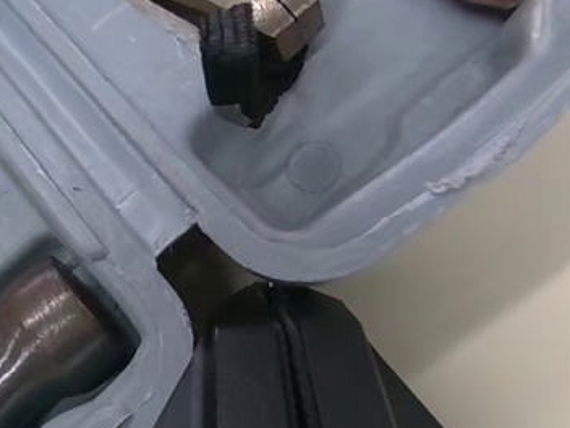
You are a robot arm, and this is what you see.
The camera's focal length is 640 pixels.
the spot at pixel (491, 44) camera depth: 98 mm
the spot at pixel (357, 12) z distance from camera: 103 mm
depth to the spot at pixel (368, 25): 102 mm
